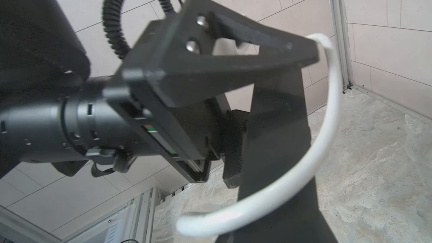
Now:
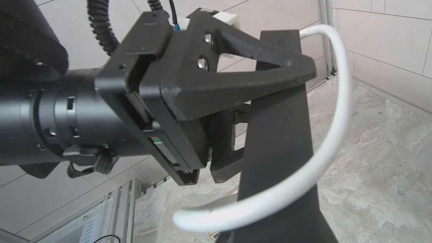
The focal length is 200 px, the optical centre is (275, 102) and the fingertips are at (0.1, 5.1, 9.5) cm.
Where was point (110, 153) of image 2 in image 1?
[126, 153]
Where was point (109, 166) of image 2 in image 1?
[126, 165]
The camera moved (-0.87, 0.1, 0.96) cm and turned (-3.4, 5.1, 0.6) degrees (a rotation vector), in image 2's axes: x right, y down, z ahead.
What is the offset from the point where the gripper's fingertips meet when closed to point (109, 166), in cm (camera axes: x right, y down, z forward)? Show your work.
Same point in image 1: (126, 165)
Lens distortion: small
Without the rotation = (126, 165) rotated by (3.4, -5.1, -0.6) degrees = (100, 158)
Parallax in x = 100 - 109 = -9 px, too small to triangulate
Depth by eye ≈ 12.8 cm
Right of the camera ≈ -10.6 cm
Down from the camera ≈ 3.8 cm
Offset = (right, down, depth) - fingertips = (-10.6, 3.8, 12.8) - (0.1, 5.1, 9.5) = (-10.7, -1.3, 3.3) cm
Would closing now pinch that exact spot? no
